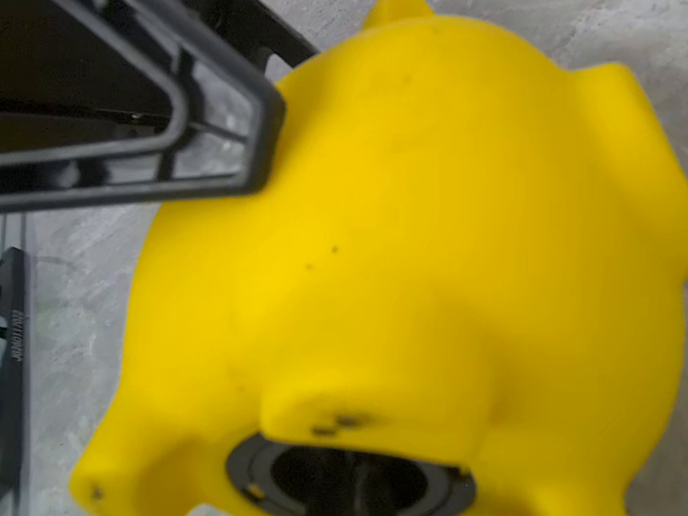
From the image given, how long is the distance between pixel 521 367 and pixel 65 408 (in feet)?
0.91

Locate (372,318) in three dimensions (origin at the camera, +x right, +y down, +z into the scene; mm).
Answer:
(4, 7, 65)

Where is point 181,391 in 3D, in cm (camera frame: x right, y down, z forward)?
(-2.5, 1.9, 7.9)

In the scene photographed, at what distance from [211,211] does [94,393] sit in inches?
8.95

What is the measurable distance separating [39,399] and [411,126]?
310 mm

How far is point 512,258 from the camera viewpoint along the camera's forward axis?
0.07m

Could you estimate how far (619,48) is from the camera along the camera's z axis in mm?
159

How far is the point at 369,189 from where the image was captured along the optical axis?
0.07m

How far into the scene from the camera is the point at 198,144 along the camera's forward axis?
7.2cm

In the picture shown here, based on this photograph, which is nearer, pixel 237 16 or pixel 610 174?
pixel 610 174

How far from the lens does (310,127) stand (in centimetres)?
7.3

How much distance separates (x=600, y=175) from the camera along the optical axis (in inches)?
2.89

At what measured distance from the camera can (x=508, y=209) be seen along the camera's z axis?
0.07m

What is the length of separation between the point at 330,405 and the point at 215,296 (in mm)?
23

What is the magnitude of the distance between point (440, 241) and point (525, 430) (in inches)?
1.20

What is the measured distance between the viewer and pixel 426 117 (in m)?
0.07

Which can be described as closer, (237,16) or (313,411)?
(313,411)

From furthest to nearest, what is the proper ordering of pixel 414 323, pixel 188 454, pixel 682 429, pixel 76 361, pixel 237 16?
pixel 76 361, pixel 237 16, pixel 682 429, pixel 188 454, pixel 414 323

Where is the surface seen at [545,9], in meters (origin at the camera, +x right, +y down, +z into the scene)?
(0.080, -0.092, 0.183)

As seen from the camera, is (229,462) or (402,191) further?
(229,462)

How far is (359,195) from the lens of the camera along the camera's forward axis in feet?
0.22

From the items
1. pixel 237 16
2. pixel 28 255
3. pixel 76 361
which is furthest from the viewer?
pixel 28 255

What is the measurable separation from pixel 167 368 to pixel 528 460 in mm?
57
